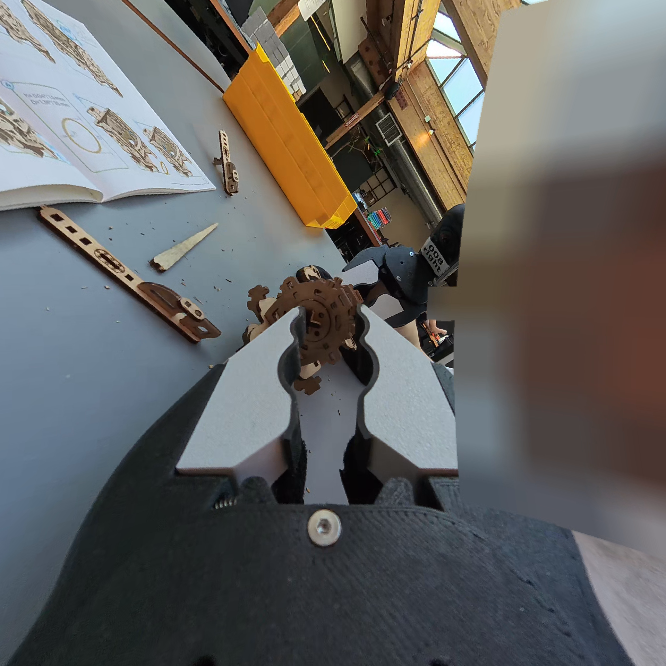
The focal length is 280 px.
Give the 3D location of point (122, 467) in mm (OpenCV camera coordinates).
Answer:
(-48, 31, 64)

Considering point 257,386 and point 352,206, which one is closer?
point 257,386

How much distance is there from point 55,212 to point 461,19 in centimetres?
507.7

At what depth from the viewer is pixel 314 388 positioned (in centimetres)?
17.2

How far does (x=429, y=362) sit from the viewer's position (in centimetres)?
9.5

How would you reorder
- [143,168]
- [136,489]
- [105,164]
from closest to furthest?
[136,489] < [105,164] < [143,168]

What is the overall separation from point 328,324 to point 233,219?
0.20m

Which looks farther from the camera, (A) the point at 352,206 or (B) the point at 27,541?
(A) the point at 352,206

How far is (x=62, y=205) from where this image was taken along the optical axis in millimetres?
128

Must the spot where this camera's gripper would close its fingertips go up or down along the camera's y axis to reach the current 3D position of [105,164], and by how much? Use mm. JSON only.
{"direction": "up", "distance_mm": 79}

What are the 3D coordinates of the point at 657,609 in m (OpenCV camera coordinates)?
(0.208, 0.177, 0.178)

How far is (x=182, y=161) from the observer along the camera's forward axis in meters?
0.25

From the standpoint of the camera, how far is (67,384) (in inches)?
3.76

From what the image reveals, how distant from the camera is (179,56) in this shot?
15.92 inches

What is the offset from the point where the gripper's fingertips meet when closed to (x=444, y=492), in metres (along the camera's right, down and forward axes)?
(0.024, 0.048, -0.094)

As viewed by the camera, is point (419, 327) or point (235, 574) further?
point (419, 327)

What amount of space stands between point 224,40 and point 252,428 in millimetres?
2909

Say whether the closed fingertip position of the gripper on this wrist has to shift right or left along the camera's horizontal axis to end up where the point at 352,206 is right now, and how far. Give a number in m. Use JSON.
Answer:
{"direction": "right", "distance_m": 0.049}

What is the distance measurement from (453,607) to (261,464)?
0.04m

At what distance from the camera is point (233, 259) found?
238mm

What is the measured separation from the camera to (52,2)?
20.3 cm

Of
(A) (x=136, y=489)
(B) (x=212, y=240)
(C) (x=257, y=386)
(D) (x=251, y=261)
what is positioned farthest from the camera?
(D) (x=251, y=261)

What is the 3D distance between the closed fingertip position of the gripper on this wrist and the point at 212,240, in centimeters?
13.5

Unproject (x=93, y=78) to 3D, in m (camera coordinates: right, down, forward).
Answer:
(-0.167, -0.177, 0.194)

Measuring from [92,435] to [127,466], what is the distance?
0.148ft

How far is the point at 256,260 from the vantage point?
0.28m

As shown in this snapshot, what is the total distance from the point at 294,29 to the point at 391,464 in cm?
738.2
